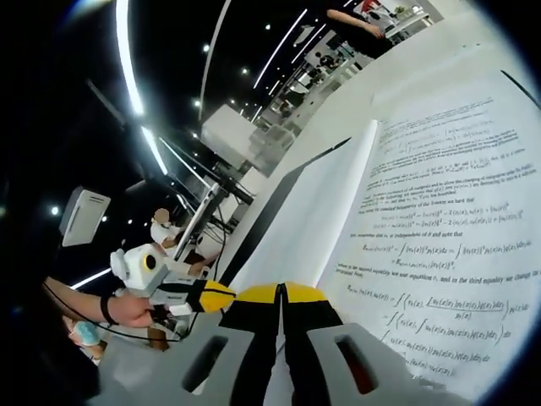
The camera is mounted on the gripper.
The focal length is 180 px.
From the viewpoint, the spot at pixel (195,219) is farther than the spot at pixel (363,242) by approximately 14.6 in.
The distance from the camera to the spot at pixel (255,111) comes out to 179.2 in.
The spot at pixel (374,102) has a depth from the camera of 10.1 in.
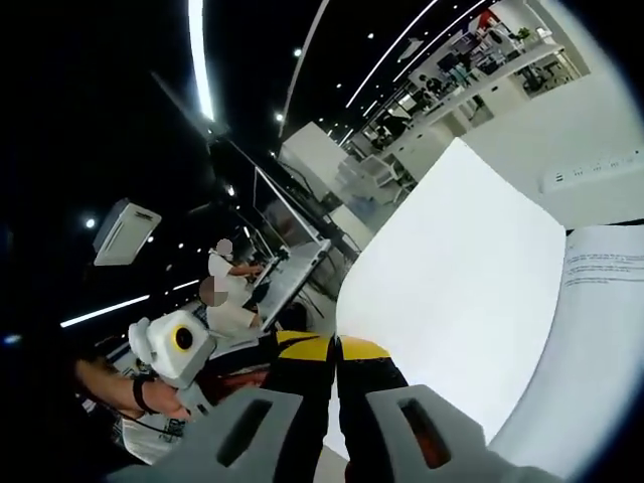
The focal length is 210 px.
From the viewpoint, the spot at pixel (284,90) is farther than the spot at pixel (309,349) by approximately 109.4 in.
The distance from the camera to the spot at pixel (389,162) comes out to 115.1 in.
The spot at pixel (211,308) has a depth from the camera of 56.3 in.
